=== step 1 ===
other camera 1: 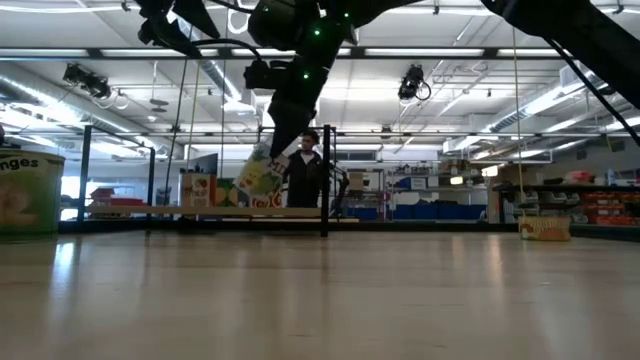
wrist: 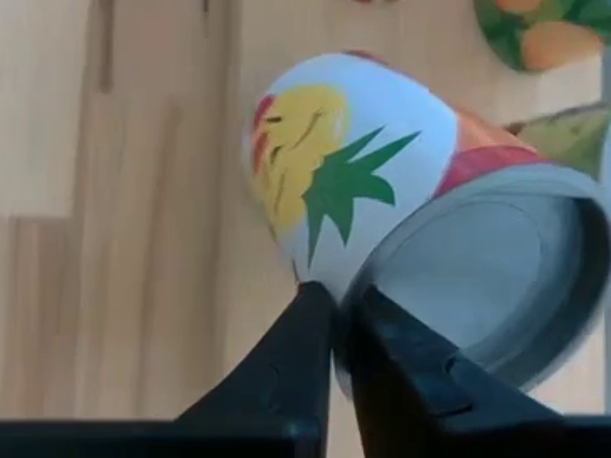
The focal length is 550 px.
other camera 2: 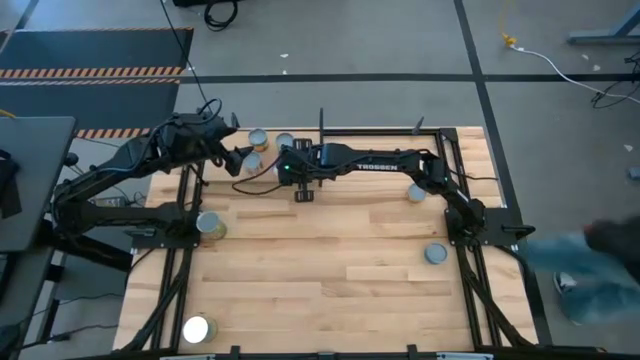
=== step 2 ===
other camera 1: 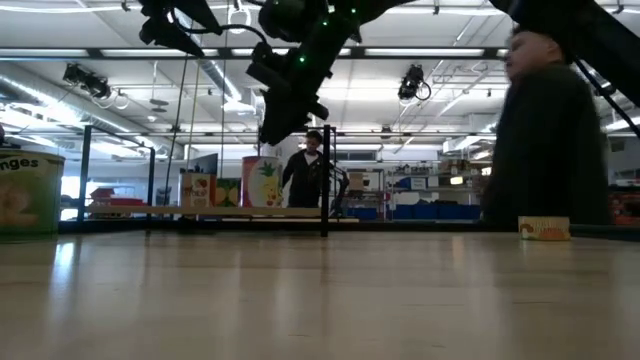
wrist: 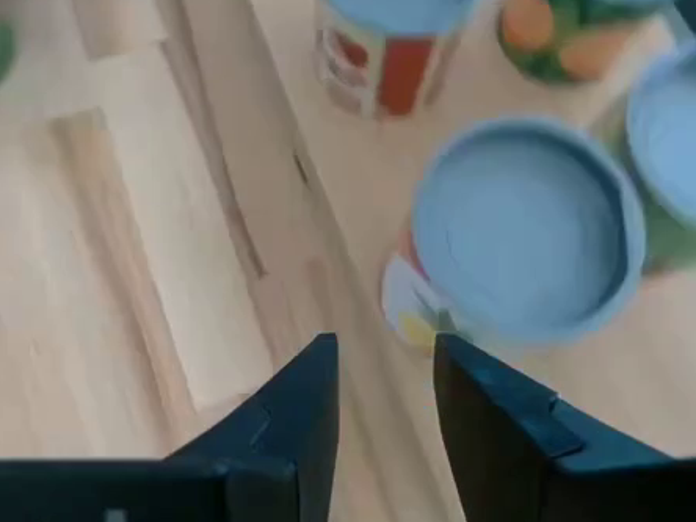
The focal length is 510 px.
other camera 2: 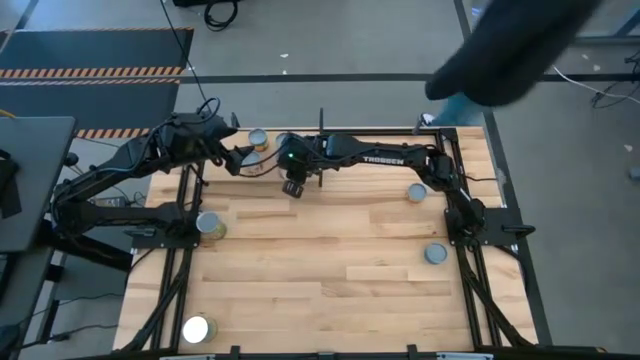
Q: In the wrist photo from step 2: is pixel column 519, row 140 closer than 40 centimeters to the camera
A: yep
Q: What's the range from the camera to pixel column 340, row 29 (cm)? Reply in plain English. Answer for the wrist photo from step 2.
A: The depth is 19.9 centimeters.
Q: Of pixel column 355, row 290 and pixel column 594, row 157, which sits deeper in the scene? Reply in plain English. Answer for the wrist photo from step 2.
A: Looks like pixel column 355, row 290.
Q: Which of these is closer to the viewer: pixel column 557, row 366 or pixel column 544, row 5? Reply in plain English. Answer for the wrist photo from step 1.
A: Going with pixel column 557, row 366.
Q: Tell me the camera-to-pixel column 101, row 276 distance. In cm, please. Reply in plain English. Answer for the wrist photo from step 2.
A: It's roughly 26.0 centimeters from the lens.
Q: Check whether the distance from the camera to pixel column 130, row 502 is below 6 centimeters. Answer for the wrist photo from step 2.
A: yep
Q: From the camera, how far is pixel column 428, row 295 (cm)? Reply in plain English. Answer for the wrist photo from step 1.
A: Roughly 12.9 centimeters from the viewpoint.
